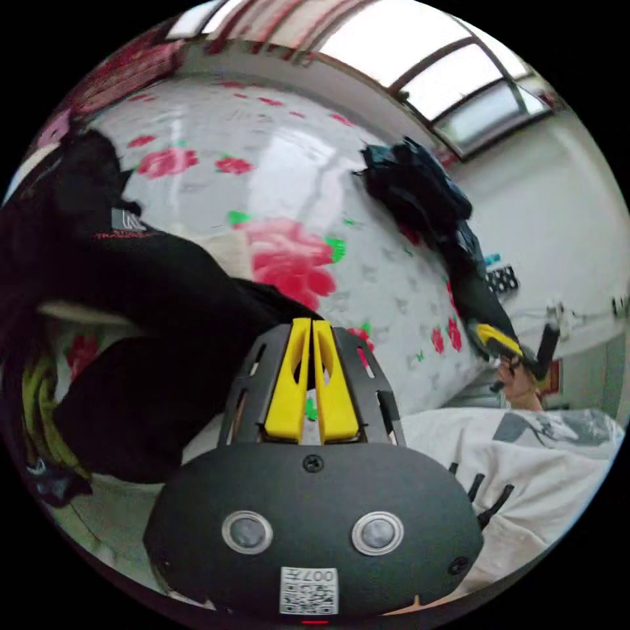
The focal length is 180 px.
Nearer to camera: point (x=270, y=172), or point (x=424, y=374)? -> point (x=270, y=172)
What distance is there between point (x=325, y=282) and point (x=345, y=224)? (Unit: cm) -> 18.9
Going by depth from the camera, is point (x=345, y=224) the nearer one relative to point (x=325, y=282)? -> No.
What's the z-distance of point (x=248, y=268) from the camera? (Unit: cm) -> 27.6
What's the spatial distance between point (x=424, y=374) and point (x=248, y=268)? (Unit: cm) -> 47.7
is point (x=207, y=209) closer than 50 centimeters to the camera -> Yes.
